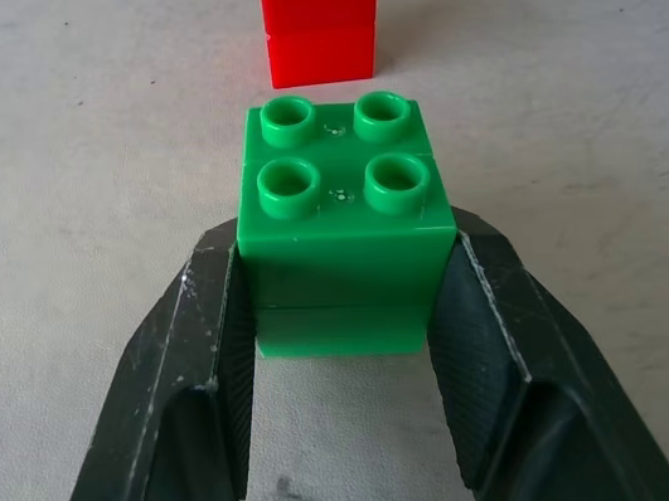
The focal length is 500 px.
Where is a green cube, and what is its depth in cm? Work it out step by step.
Location: (347, 229)
Opposite edges: (238, 230), (453, 218)
Span in pixels = √((453 - 238)² + (230 - 218)²) = 215 px
Physical span ≈ 3.3 cm
Distance = focal length · physical span / span in pixels = 500 · 3.3 / 215 = 7.7 cm
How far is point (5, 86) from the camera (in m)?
0.168
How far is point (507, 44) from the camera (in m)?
0.160
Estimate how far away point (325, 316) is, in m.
0.090
